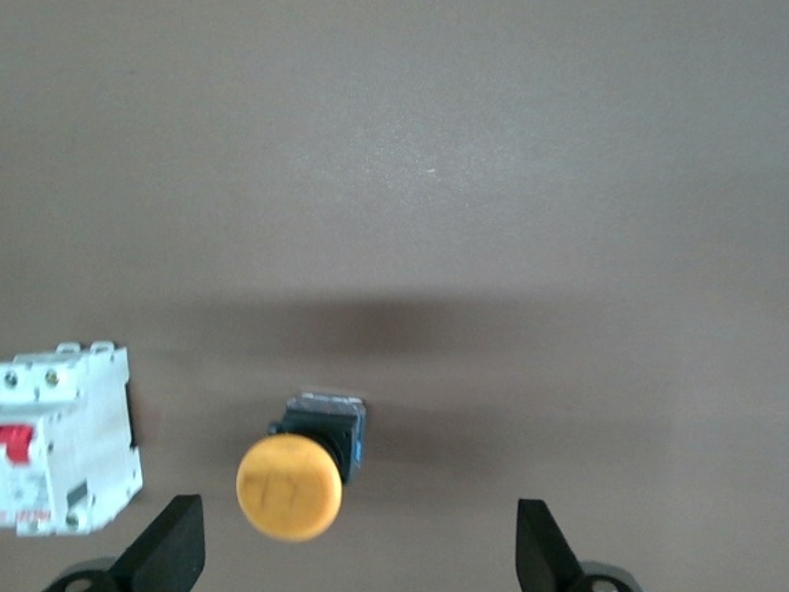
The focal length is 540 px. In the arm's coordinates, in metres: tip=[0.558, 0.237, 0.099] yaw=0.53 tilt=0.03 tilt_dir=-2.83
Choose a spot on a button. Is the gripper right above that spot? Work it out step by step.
Button: at (289, 487)
Where the gripper would land: (383, 414)
Gap right in the image ≈ -0.029 m
Gap up in the image ≈ -0.004 m
Image right, in the arm's axes = (cos(yaw), sin(yaw)) = (cos(0.53), sin(0.53)) = (0.863, 0.506)
Image up, in the arm's axes = (-sin(yaw), cos(yaw)) = (-0.506, 0.863)
Move = gap right * image right + gap up * image up = -0.029 * (0.863, 0.506) + (-0.004) * (-0.506, 0.863) = (-0.023, -0.018) m
New position = tip + move = (0.558, 0.237) + (-0.023, -0.018) = (0.535, 0.219) m
Length of the move = sqrt((-0.023)^2 + (-0.018)^2) = 0.029 m
Lined up (within 0.02 m)? 0.029 >= 0.02, so no
